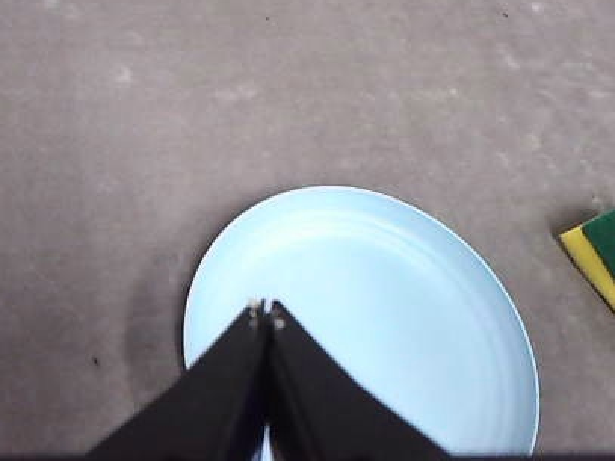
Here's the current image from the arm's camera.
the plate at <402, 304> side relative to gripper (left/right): right
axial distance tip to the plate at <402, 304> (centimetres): 25.4
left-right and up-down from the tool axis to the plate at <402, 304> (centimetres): right: 8.4, down: 14.4
